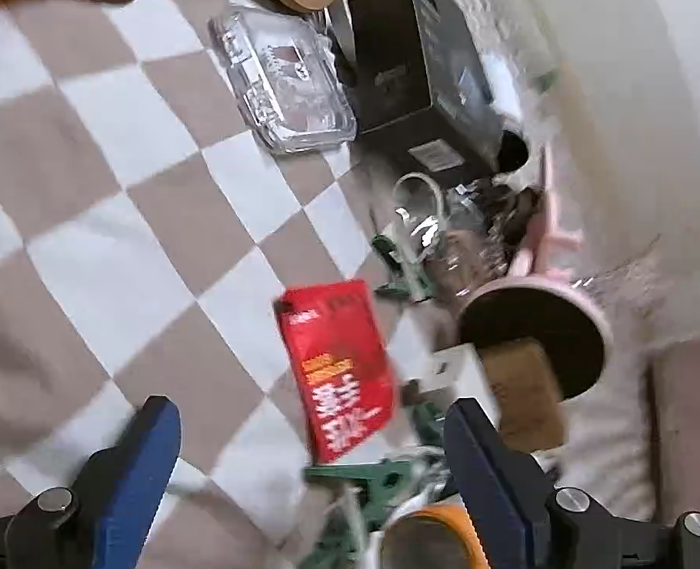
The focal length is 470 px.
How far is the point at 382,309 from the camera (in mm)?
206

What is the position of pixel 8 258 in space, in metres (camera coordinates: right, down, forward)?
(-0.070, -0.005, 0.079)

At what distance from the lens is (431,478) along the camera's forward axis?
0.19 meters

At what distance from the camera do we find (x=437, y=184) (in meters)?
0.30

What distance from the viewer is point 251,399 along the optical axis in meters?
0.13

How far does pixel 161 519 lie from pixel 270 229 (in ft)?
0.32

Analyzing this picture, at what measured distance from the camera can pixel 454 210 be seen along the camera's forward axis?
32.7cm

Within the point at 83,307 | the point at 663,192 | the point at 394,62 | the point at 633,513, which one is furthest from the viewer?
the point at 663,192

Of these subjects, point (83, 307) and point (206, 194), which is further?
point (206, 194)

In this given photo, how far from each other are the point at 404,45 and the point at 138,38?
0.16 m

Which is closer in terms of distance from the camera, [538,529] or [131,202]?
[538,529]

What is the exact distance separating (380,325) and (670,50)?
119.1 cm

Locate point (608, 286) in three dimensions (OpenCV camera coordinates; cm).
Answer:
(21.4, 0.2, 35.1)

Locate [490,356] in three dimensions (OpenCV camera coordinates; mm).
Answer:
(82, 42, 266)

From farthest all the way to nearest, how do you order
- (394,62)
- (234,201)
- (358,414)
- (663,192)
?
(663,192)
(394,62)
(358,414)
(234,201)

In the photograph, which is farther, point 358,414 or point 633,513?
point 633,513

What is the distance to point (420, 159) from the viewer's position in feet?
0.89

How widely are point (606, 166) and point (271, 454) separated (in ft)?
4.13

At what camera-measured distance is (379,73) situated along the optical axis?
0.800 feet

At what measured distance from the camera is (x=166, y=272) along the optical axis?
114 millimetres

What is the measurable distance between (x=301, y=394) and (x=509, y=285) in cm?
15.3

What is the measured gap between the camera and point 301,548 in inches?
4.98
